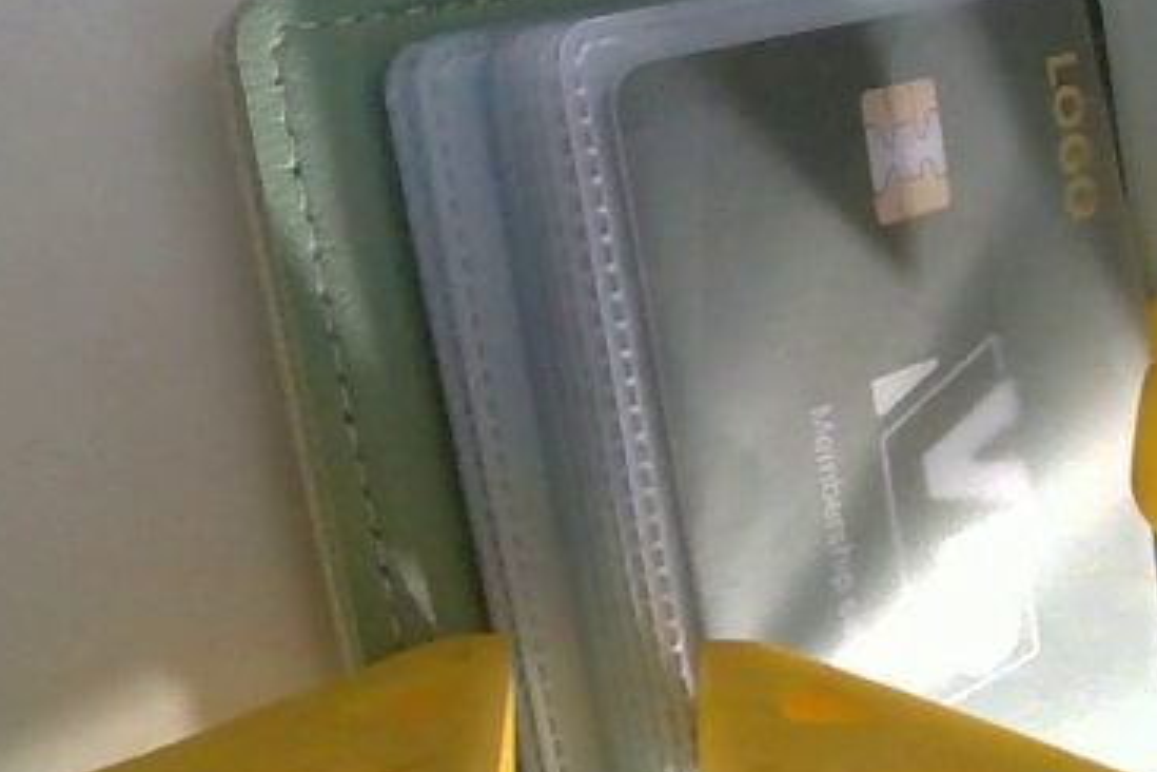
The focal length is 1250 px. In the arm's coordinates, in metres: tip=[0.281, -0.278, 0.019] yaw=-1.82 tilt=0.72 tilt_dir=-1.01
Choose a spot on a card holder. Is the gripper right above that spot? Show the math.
Card holder: pixel (320, 302)
Spot straight below the gripper: (600, 699)
Error right in the picture ≈ -0.019 m
Error up in the picture ≈ 0.030 m
Picture right, in the arm's axes = (cos(yaw), sin(yaw)) = (cos(-1.82), sin(-1.82)) = (-0.247, -0.969)
Picture up, in the arm's axes = (-sin(yaw), cos(yaw)) = (0.969, -0.247)
Move = error right · picture right + error up · picture up = -0.019 · (-0.247, -0.969) + 0.030 · (0.969, -0.247) = (0.034, 0.011) m
New position = tip + move = (0.281, -0.278) + (0.034, 0.011) = (0.315, -0.267) m
Distance to move = √(0.034² + 0.011²) = 0.036 m
Lined up (within 0.02 m)? 0.036 ≥ 0.02, so no
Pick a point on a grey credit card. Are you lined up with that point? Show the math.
Grey credit card: pixel (905, 365)
Spot straight below the gripper: (600, 699)
Error right in the picture ≈ 0.026 m
Error up in the picture ≈ 0.024 m
Picture right, in the arm's axes = (cos(yaw), sin(yaw)) = (cos(-1.82), sin(-1.82)) = (-0.247, -0.969)
Picture up, in the arm's axes = (-sin(yaw), cos(yaw)) = (0.969, -0.247)
Move = error right · picture right + error up · picture up = 0.026 · (-0.247, -0.969) + 0.024 · (0.969, -0.247) = (0.017, -0.031) m
New position = tip + move = (0.281, -0.278) + (0.017, -0.031) = (0.298, -0.309) m
Distance to move = √(0.017² + (-0.031)²) = 0.035 m
Lined up (within 0.02 m)? 0.035 ≥ 0.02, so no
